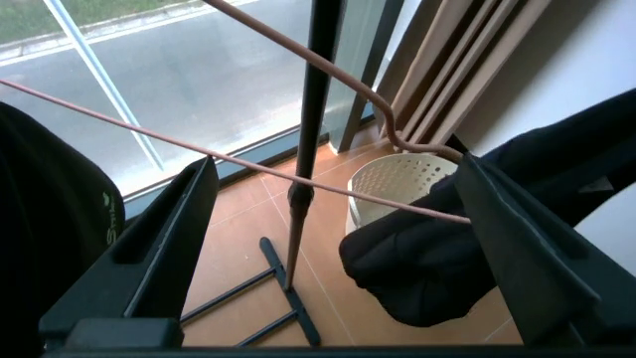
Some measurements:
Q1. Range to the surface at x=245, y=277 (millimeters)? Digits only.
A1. 1140

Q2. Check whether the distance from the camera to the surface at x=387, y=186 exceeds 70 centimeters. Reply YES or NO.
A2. YES

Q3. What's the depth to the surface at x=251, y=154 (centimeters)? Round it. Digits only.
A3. 137

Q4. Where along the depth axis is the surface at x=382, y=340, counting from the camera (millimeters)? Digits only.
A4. 1075

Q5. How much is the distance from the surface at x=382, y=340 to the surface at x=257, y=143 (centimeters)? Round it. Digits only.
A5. 89

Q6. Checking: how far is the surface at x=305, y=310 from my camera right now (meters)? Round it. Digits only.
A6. 1.09

